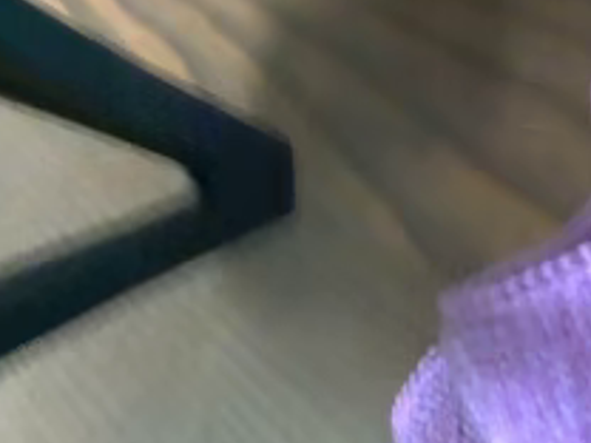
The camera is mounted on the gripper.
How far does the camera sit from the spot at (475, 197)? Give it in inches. 6.7
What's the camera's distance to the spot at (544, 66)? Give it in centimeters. 16.7
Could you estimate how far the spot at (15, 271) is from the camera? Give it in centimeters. 13.8
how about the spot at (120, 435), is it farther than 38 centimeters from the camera no
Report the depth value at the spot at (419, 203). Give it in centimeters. 17.9
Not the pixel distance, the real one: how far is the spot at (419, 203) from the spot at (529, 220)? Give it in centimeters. 2.6
